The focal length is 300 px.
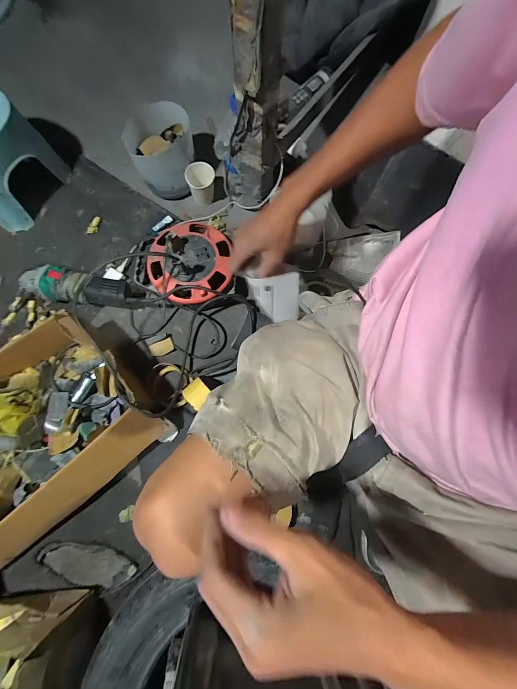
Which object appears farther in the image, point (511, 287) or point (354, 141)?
point (354, 141)

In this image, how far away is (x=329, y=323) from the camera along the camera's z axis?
0.370 meters

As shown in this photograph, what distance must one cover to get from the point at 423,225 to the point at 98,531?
0.802 m

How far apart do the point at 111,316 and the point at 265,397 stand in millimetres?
587

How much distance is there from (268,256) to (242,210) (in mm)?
346

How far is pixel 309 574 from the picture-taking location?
7.73 inches

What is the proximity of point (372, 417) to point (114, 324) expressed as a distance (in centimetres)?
64.6

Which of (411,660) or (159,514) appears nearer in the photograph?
(411,660)

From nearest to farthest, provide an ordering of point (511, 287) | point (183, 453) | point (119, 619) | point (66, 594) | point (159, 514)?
point (511, 287) < point (159, 514) < point (183, 453) < point (119, 619) < point (66, 594)

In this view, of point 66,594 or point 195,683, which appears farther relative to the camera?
point 66,594

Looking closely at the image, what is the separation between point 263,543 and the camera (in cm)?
20.7

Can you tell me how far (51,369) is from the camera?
678mm

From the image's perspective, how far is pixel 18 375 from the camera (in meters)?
0.646

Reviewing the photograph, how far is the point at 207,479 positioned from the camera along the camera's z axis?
0.287 meters

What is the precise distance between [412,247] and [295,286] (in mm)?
202

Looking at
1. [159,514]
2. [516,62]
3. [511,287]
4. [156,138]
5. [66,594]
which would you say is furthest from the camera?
[156,138]

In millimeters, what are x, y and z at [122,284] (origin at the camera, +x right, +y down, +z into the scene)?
(-317, -139, 703)

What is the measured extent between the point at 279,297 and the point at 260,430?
0.853 ft

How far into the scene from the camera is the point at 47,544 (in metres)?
0.636

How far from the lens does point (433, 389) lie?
0.265 m

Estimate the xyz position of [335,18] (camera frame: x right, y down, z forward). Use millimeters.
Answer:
(202, -853, 786)

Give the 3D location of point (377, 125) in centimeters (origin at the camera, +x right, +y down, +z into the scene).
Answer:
(13.0, -23.9, 32.9)

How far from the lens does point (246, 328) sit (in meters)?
0.763
